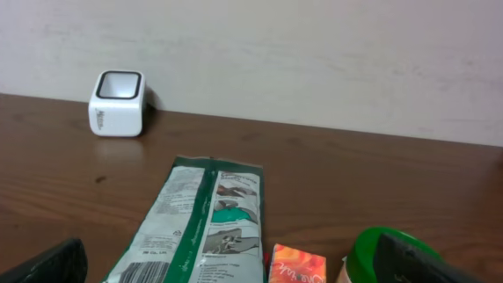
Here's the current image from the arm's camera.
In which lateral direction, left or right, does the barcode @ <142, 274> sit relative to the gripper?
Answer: Left
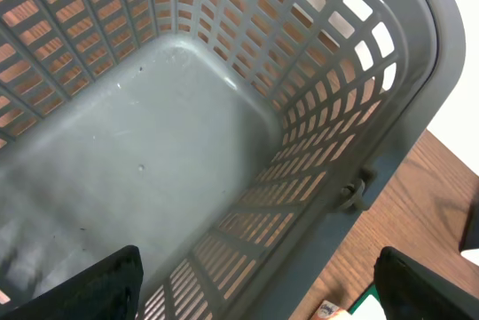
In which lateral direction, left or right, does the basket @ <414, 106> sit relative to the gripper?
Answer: Right
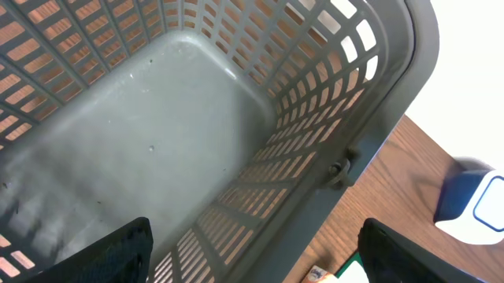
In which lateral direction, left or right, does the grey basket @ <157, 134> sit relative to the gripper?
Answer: Left
